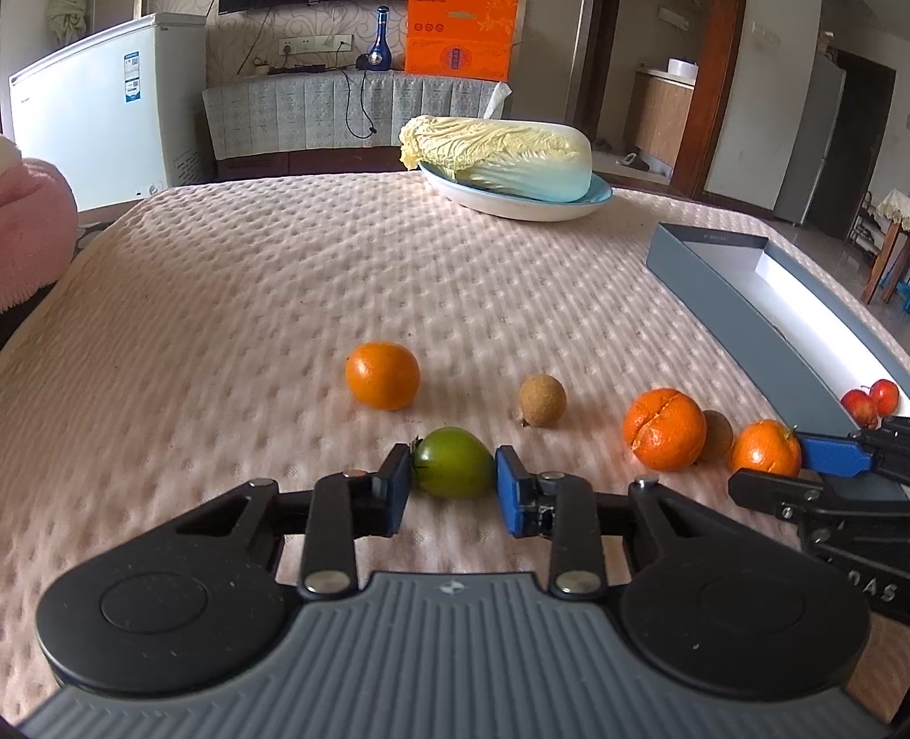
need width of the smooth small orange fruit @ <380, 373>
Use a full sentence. Width-wise, the smooth small orange fruit @ <380, 373> comes in at 1.3 inches.
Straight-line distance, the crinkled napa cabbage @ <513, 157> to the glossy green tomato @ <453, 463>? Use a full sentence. A straight line from the crinkled napa cabbage @ <513, 157> to the glossy green tomato @ <453, 463> would be 12.9 inches long.
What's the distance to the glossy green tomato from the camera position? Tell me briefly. The glossy green tomato sits 5.6 inches from the camera.
